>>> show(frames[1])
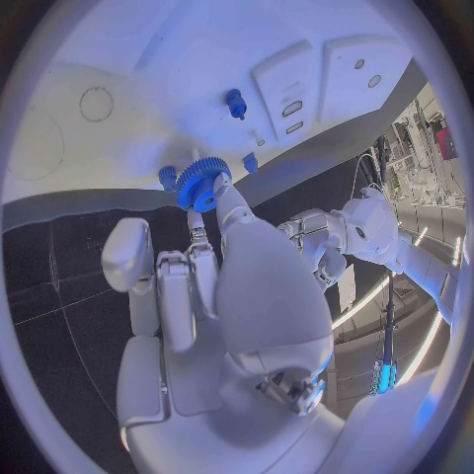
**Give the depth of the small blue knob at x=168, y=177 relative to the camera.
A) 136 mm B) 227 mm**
A) 136 mm

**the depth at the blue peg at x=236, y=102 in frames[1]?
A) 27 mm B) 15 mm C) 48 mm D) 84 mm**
D) 84 mm

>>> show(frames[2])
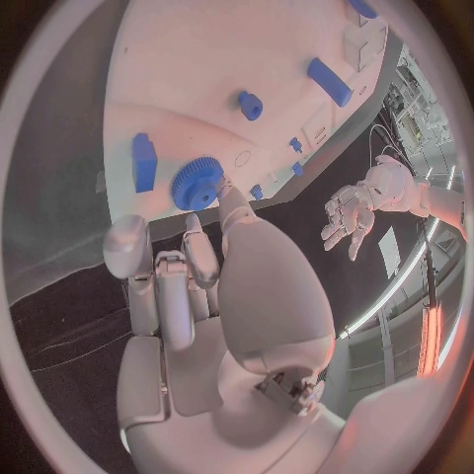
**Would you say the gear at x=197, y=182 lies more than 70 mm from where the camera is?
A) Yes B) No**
A) Yes

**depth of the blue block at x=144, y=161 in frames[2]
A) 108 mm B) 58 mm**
B) 58 mm

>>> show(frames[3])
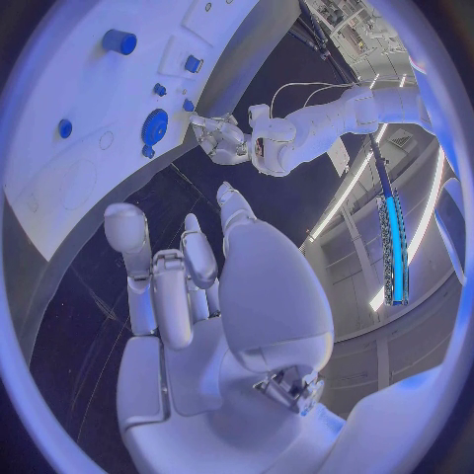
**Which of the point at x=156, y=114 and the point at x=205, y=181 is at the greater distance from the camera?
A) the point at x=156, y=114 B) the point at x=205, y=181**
B) the point at x=205, y=181

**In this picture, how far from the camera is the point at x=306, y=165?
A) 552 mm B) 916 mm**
B) 916 mm

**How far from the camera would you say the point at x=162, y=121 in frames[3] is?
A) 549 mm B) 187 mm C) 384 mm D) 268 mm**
B) 187 mm

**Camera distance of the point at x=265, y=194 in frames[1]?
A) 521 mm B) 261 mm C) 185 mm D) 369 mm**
A) 521 mm

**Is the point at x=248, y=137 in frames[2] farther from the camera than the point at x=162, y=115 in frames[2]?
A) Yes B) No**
A) Yes

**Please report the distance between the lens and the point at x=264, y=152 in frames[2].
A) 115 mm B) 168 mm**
B) 168 mm

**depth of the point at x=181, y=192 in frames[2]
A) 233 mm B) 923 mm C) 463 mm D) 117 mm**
D) 117 mm

